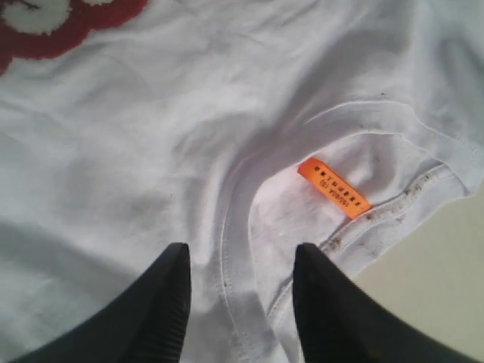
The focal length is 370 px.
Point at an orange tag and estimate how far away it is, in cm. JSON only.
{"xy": [332, 187], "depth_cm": 20.8}
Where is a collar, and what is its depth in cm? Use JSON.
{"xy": [234, 219], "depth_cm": 19.6}
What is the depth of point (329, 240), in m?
0.217
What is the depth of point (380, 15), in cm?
22.0
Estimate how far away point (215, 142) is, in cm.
19.9
